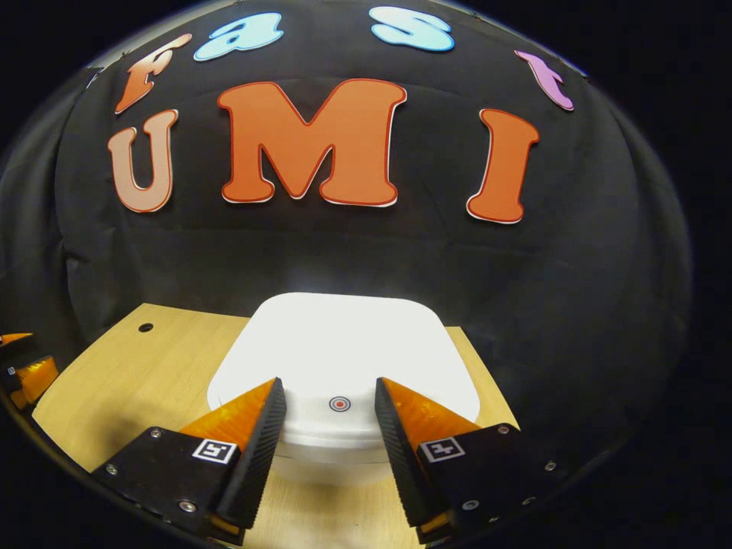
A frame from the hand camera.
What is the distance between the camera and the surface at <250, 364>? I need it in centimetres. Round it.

17 centimetres

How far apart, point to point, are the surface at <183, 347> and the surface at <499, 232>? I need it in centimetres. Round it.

86 centimetres

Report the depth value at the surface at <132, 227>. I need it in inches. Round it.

18 inches

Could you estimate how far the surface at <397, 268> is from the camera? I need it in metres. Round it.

0.55 metres

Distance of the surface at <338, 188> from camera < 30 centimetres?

no

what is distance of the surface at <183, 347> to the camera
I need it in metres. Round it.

0.49 metres

